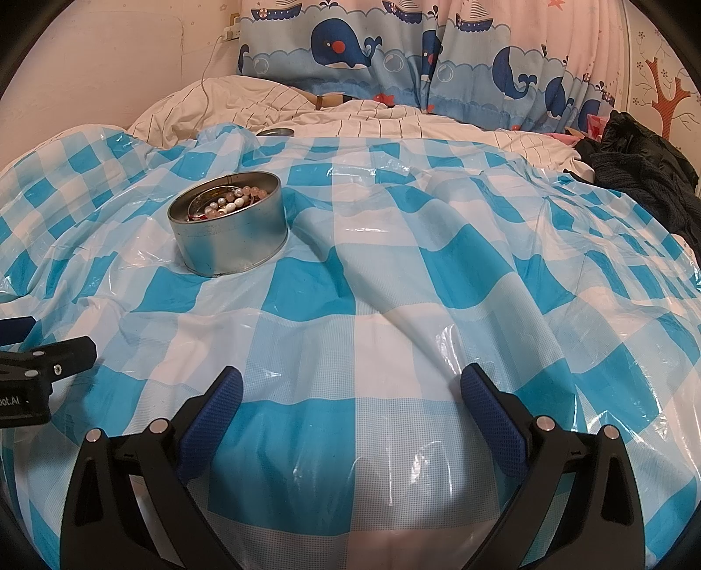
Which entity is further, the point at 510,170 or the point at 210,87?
the point at 210,87

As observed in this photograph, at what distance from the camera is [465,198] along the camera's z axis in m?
0.209

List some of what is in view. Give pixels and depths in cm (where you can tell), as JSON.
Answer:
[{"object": "striped white duvet", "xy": [351, 119], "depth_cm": 66.1}, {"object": "cable", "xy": [202, 79]}, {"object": "whale-print curtain", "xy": [416, 57]}, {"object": "beads", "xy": [232, 203], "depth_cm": 20.1}, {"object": "small metal lid", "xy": [275, 132]}]

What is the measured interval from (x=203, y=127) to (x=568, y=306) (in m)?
0.865

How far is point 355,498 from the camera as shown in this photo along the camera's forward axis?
7.7cm

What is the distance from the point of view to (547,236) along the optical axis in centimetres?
20.3

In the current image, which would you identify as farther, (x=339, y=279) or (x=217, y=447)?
(x=339, y=279)

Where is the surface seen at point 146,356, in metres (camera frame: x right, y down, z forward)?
(-0.117, 0.033, 0.122)

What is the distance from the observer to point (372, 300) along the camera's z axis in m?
0.148

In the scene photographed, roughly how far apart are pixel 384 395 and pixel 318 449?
0.113 ft

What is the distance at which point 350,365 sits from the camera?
11.8cm

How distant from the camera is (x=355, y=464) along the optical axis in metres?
0.084

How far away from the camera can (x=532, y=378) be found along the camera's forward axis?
0.098 m

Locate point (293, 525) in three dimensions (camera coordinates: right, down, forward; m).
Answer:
(-0.020, 0.082, 0.071)

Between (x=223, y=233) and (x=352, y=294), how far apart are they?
0.096 m

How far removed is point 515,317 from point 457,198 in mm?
135

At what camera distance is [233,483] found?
0.255 feet

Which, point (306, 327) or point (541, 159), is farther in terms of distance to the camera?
point (541, 159)
